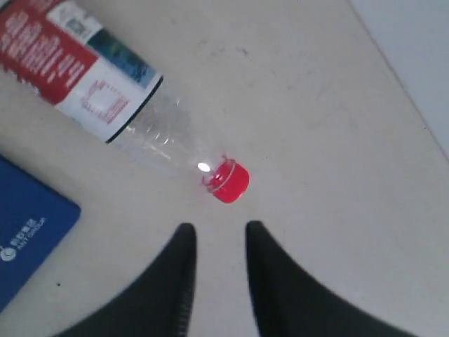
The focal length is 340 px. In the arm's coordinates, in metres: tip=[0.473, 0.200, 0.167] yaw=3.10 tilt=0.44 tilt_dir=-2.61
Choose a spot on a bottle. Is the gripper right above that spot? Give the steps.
Bottle: at (153, 124)
Where the gripper would land: (142, 169)
Offset right in the picture ≈ 0.008 m
Offset up in the picture ≈ 0.036 m
Picture right, in the arm's axes = (cos(yaw), sin(yaw)) = (cos(3.10), sin(3.10)) = (-0.999, 0.042)
Picture up, in the arm's axes = (-sin(yaw), cos(yaw)) = (-0.042, -0.999)
Move = offset right * picture right + offset up * picture up = 0.008 * (-0.999, 0.042) + 0.036 * (-0.042, -0.999) = (-0.010, -0.036) m
Goal = tip + move = (0.473, 0.200) + (-0.010, -0.036) = (0.463, 0.164) m
Distance to move = sqrt((-0.010)^2 + (-0.036)^2) = 0.037 m
Lined up (within 0.02 m)? 0.037 >= 0.02, so no
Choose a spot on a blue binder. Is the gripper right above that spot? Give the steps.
Blue binder: at (38, 217)
Where the gripper would land: (142, 169)
Offset right in the picture ≈ -0.074 m
Offset up in the picture ≈ -0.030 m
Picture right, in the arm's axes = (cos(yaw), sin(yaw)) = (cos(3.10), sin(3.10)) = (-0.999, 0.042)
Picture up, in the arm's axes = (-sin(yaw), cos(yaw)) = (-0.042, -0.999)
Move = offset right * picture right + offset up * picture up = -0.074 * (-0.999, 0.042) + (-0.030) * (-0.042, -0.999) = (0.075, 0.027) m
Goal = tip + move = (0.473, 0.200) + (0.075, 0.027) = (0.548, 0.227) m
Distance to move = sqrt(0.075^2 + 0.027^2) = 0.080 m
Lined up (within 0.02 m)? 0.080 >= 0.02, so no
